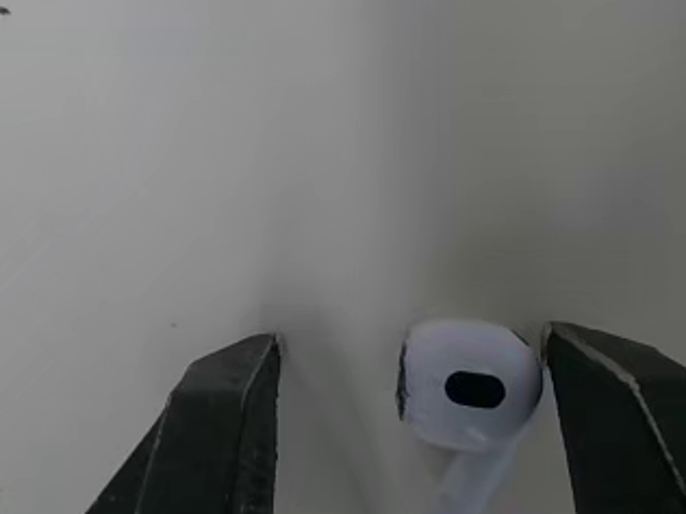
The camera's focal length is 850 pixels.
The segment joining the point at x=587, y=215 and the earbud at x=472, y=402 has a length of 0.025 meters.
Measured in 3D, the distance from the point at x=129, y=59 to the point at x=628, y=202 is 0.057 meters.
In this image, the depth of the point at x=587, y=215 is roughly 0.096 meters.
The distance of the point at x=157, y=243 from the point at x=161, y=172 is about 0.009 meters.
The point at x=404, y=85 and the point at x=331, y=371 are 0.035 meters apart.
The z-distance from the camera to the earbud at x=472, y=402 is 0.098 meters.
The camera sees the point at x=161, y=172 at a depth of 0.096 meters.
